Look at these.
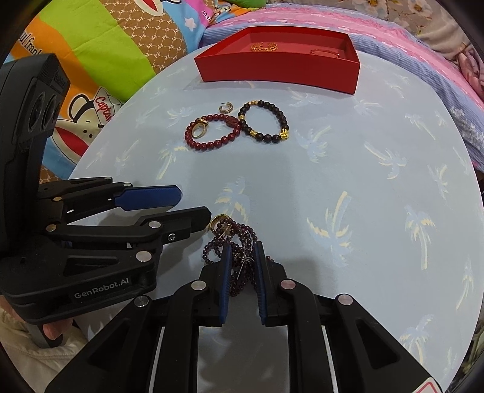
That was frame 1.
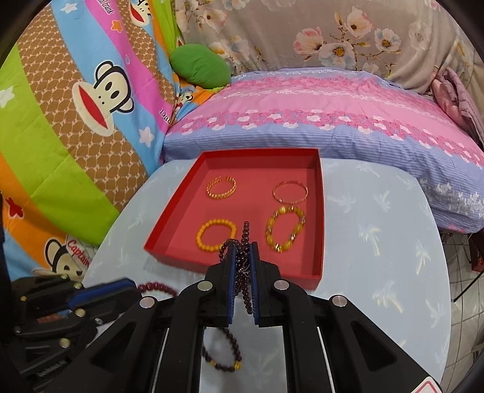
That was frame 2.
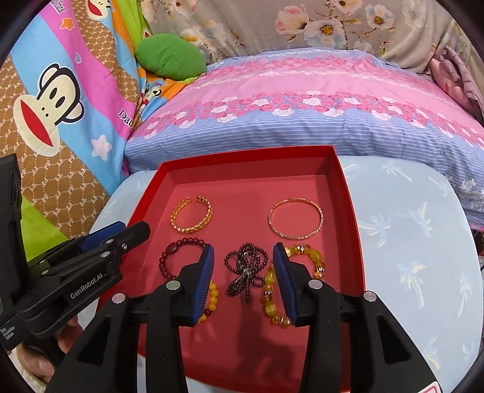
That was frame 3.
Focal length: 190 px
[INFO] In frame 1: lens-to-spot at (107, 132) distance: 10.6 inches
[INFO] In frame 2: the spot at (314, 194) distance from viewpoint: 11.9 inches
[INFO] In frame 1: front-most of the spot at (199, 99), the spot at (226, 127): the spot at (226, 127)
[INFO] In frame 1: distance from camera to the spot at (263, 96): 8.3 inches
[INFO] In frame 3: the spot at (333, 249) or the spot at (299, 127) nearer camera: the spot at (333, 249)
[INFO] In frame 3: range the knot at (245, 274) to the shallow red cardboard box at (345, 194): 4.7 inches
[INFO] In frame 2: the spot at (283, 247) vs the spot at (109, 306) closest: the spot at (109, 306)
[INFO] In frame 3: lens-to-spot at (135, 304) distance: 2.7 inches
